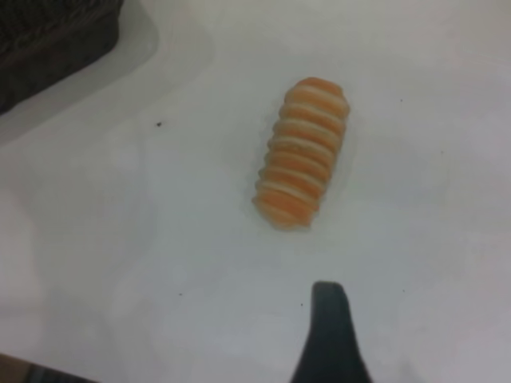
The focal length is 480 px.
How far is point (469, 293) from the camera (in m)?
0.410
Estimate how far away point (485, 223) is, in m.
0.429
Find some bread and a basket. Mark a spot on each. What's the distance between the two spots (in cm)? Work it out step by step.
Bread: pixel (302, 152), depth: about 41.8 cm
Basket: pixel (55, 41), depth: about 45.2 cm
Offset in the image plane: about 24.8 cm
Depth offset = 45.2 - 41.8 = 3.4 cm
Straight-line distance = sqrt(offset in the image plane^2 + depth offset^2) = sqrt(24.8^2 + 3.4^2) = 25.0 cm
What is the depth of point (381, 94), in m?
0.481
